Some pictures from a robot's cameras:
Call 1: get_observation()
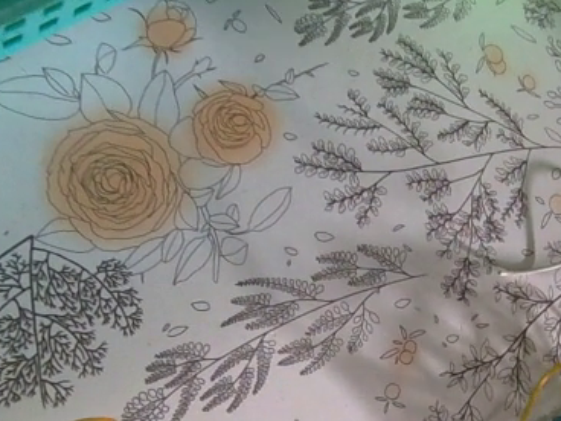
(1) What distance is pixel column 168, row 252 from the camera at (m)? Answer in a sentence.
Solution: It's 0.188 m away.
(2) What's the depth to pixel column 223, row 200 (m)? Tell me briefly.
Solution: Approximately 0.197 m.
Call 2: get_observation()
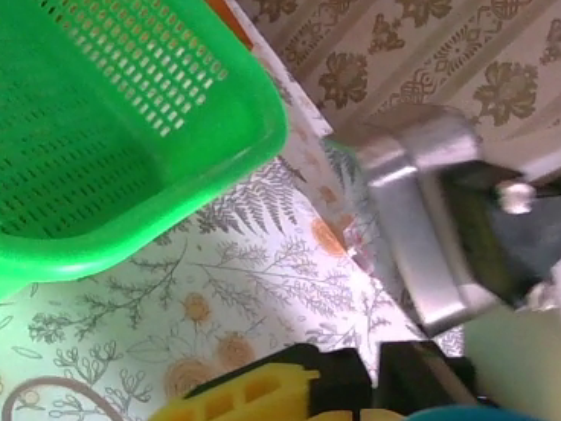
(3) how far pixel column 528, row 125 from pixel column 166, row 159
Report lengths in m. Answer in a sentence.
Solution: My estimate is 0.380 m.
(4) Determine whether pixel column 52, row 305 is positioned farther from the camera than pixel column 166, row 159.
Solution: nope
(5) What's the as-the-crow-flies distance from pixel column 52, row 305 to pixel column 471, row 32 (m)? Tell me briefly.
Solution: Best guess: 0.494 m.
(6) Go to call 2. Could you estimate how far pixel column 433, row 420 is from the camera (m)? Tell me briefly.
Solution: Maybe 0.072 m.
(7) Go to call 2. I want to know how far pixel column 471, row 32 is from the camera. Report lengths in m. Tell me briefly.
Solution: 0.615 m, roughly.
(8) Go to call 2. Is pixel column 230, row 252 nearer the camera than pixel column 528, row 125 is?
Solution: yep
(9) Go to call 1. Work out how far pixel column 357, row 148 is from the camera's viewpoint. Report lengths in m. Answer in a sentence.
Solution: The camera is 0.216 m from pixel column 357, row 148.
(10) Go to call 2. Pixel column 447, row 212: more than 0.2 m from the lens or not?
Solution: nope
